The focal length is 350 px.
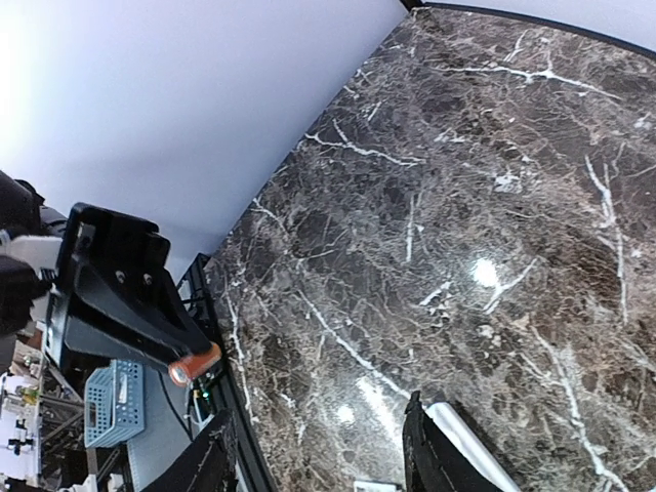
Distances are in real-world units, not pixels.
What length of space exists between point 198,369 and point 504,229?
1.007 ft

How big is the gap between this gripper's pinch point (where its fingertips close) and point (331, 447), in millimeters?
321

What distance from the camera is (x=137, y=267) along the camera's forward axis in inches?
7.66

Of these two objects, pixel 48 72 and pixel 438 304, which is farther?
pixel 48 72

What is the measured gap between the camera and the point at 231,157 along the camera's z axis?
0.660 m

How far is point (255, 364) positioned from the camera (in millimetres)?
500

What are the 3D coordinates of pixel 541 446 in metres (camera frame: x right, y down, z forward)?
(0.188, 0.167, 0.221)

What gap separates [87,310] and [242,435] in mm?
394

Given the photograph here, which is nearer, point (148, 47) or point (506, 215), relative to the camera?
point (506, 215)

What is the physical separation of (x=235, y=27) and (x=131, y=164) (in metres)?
0.315

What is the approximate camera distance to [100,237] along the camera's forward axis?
7.00 inches

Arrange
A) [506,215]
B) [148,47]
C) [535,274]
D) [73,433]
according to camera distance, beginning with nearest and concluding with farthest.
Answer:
[535,274] → [506,215] → [148,47] → [73,433]

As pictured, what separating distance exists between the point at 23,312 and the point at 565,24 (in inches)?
24.38

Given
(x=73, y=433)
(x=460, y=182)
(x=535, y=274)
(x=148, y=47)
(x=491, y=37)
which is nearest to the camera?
(x=535, y=274)

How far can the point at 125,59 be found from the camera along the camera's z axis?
477 mm

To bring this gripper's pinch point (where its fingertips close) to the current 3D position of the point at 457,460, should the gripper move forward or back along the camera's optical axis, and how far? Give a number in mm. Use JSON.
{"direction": "back", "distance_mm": 31}

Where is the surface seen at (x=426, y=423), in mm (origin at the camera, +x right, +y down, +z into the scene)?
(28, 45, 79)

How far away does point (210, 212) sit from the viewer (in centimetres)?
70.8

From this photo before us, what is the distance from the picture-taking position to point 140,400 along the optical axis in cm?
71.2

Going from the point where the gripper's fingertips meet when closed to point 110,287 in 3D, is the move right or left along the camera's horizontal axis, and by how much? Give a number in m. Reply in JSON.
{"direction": "left", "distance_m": 0.104}

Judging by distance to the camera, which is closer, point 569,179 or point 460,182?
point 569,179

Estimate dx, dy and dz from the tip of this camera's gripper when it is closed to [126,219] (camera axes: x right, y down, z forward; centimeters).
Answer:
(-11.4, -6.8, 9.4)

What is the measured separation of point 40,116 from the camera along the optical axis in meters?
0.454

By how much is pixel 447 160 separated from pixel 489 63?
0.554 feet

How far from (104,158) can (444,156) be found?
575mm

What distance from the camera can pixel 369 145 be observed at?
507 millimetres

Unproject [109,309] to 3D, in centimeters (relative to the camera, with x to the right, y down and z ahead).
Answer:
(-10.5, 3.1, 15.3)
